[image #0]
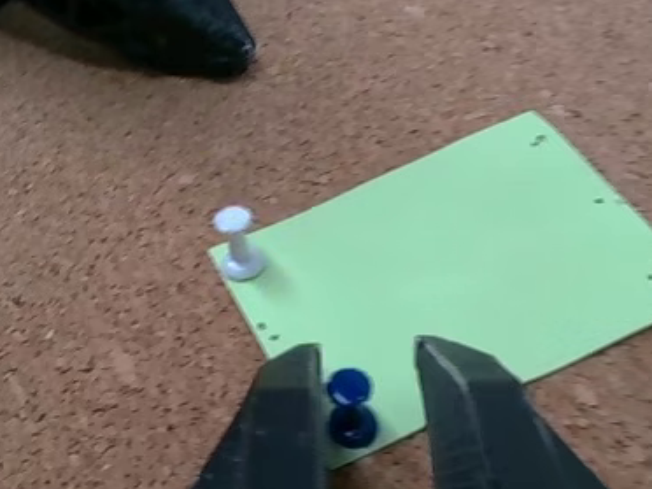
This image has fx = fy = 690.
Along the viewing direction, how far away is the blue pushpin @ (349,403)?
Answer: about 9.7 centimetres
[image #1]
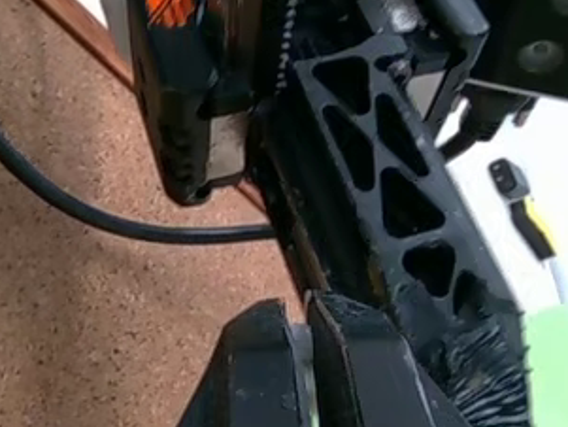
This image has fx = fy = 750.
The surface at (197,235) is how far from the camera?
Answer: about 25.4 centimetres
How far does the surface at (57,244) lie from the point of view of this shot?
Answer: about 21.2 centimetres
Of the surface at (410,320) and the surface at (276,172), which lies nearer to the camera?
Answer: the surface at (410,320)
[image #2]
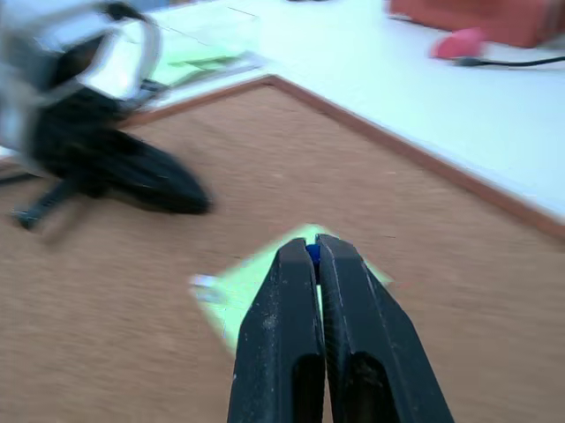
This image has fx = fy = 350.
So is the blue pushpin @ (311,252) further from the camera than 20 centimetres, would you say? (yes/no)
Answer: no
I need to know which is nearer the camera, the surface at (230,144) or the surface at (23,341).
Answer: the surface at (23,341)
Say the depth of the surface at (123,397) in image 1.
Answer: about 20.6 centimetres
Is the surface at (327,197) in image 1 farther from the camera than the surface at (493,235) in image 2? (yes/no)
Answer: no
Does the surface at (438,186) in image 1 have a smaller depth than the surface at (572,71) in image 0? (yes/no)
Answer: yes
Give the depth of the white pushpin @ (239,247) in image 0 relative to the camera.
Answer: about 12.3 centimetres
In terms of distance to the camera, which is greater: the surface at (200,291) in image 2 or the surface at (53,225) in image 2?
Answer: the surface at (53,225) in image 2
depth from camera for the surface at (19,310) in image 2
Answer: about 16.6 centimetres
